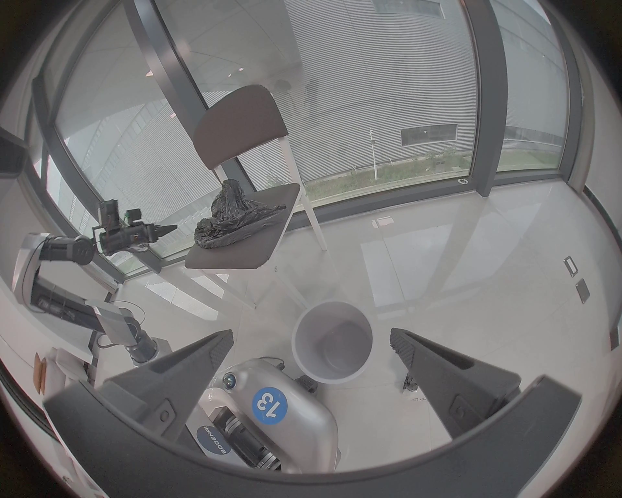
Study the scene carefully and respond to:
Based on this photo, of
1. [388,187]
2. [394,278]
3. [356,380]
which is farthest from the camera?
[388,187]

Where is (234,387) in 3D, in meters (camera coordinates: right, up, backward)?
(-0.214, -0.383, -0.367)

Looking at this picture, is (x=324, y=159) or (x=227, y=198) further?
(x=324, y=159)

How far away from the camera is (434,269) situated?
62.5cm

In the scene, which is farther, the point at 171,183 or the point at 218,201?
the point at 171,183

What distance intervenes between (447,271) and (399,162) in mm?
616

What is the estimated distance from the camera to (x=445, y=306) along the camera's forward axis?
0.518 meters

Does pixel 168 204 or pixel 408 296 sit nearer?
pixel 408 296

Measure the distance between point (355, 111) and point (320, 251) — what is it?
0.734m

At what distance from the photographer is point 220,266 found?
0.430 metres

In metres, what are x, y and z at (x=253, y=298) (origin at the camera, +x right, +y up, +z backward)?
(-0.301, -0.251, -0.839)

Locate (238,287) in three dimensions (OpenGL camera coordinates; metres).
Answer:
(-0.424, -0.213, -0.929)

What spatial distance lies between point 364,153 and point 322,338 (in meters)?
0.896

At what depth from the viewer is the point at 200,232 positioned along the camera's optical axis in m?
0.505

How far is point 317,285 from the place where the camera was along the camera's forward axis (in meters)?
0.787

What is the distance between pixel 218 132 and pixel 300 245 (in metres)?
0.700

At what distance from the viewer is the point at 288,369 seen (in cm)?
56.8

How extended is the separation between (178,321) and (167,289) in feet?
1.491

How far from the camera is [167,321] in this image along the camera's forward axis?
94.6cm

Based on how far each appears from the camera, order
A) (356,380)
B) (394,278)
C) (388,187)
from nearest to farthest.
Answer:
(356,380)
(394,278)
(388,187)

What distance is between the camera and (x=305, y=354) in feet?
1.477

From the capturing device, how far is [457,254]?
2.028ft

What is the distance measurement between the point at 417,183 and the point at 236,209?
3.263ft
